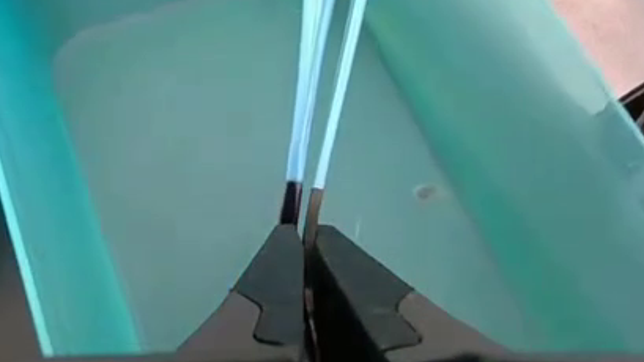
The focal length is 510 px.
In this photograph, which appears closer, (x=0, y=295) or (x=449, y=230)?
(x=0, y=295)

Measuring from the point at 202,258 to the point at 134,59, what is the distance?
0.074 metres

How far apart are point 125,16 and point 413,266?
0.129m

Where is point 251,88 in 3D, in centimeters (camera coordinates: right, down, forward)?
(-2.5, -3.2, 17.4)

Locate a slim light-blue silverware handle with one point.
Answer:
(317, 44)

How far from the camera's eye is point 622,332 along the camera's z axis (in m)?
0.140

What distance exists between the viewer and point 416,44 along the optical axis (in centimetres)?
17.5

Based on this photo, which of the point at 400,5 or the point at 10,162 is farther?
the point at 400,5

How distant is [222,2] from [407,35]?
2.64 inches

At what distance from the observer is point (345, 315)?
76 millimetres

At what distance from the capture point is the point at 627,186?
0.127 metres

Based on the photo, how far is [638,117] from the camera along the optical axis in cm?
18.9

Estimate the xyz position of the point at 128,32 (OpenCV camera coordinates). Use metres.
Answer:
(-0.068, -0.053, 0.172)

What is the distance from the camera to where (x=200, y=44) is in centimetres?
17.6

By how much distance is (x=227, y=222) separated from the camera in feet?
0.516

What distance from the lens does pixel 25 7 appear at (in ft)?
0.463

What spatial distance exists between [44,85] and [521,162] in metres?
0.144

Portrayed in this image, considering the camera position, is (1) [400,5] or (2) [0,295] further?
(1) [400,5]
